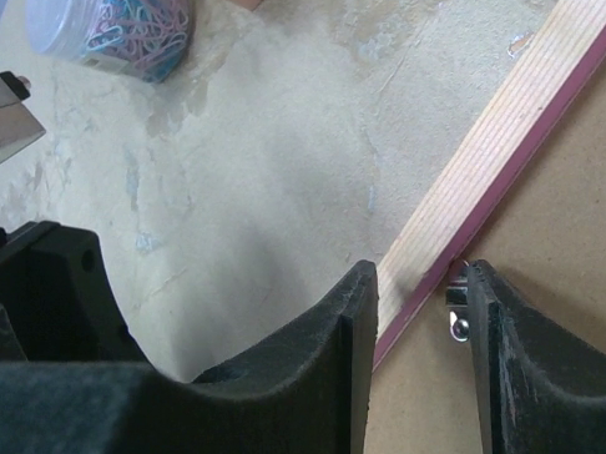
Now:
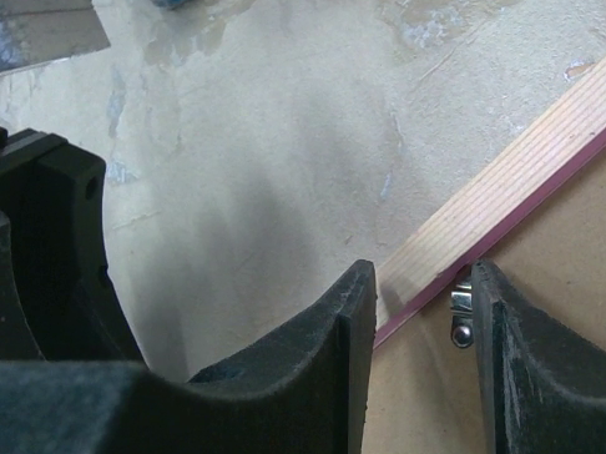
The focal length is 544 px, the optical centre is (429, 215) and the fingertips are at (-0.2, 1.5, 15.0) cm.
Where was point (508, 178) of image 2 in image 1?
[471, 169]
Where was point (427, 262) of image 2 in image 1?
[412, 264]
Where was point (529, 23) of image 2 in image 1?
[466, 10]
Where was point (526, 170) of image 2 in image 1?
[486, 157]
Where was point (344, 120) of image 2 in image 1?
[323, 145]
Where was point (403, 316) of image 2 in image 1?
[404, 318]
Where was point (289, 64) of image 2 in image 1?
[267, 105]
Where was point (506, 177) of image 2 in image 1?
[469, 168]
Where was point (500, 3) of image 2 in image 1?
out of view
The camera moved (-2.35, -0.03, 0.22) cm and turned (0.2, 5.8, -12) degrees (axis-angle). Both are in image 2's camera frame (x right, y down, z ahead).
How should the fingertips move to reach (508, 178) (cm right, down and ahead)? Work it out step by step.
In image 1: (471, 169)
Lens distortion: small
With the camera's turn undone = (471, 169) rotated by (-0.2, -5.8, 12) degrees = (425, 175)
Disparity in x = 425 - 508 = -83 px
Pixels from centre = 425 - 429 = -4 px
Depth = (focal length * move right - pixels from centre * move ahead) / disparity = (544 * (-2.35) - (-4) * 0.22) / (-83) = (-1278.4 - (-0.88)) / (-83) = -1277.52 / (-83) = 15.4 cm
Right of the camera = (x - centre x) * depth / focal length = (508 - 429) * 15.4 / 544 = 2.2 cm
Down from the camera = (y - centre y) * depth / focal length = (178 - 215) * 15.4 / 544 = -1.0 cm
From the fingertips = (right, down, depth) - fingertips = (2.2, -1.0, 15.4) - (-0.2, 1.5, 15.0) = (2.4, -2.5, 0.4) cm
If I closed now, would that point be between the fingertips? no
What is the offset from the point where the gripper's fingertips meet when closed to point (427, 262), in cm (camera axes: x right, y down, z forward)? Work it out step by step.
In image 1: (412, 264)
Lens distortion: small
With the camera's turn undone = (412, 264) rotated by (-0.2, -5.8, 12) degrees = (347, 256)
Disparity in x = 347 - 427 = -80 px
Pixels from centre = 347 - 429 = -82 px
Depth = (focal length * move right - pixels from centre * move ahead) / disparity = (544 * (-2.35) - (-82) * 0.22) / (-80) = (-1278.4 - (-18.04)) / (-80) = -1260.36 / (-80) = 15.8 cm
Right of the camera = (x - centre x) * depth / focal length = (427 - 429) * 15.8 / 544 = -0.1 cm
Down from the camera = (y - centre y) * depth / focal length = (262 - 215) * 15.8 / 544 = 1.4 cm
From the fingertips = (right, down, depth) - fingertips = (-0.1, 1.4, 15.8) - (-0.2, 1.5, 15.0) = (0.1, -0.1, 0.8) cm
If I closed now, would that point be between the fingertips? maybe
